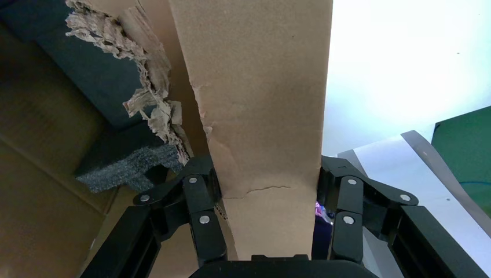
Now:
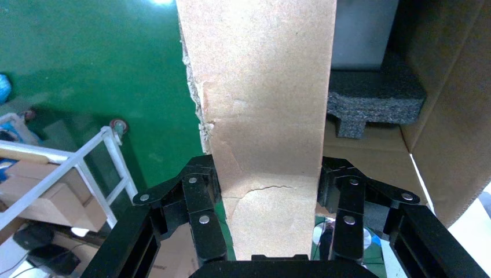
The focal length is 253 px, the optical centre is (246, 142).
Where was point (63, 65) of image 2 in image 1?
out of view
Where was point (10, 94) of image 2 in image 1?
out of view
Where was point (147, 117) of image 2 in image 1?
hidden
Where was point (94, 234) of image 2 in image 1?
out of view
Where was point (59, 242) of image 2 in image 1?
out of view
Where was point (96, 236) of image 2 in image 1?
out of view
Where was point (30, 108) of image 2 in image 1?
out of view
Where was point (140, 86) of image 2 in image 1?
hidden
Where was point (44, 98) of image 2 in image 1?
out of view
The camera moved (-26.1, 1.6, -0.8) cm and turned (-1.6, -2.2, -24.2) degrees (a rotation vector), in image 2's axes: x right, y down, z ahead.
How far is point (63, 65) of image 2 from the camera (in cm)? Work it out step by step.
Match in image 1: out of view, so can't triangulate
Depth by eye ~ 139.8 cm
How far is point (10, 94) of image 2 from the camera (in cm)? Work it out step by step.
Match in image 1: out of view, so can't triangulate
Depth by eye ~ 164.8 cm
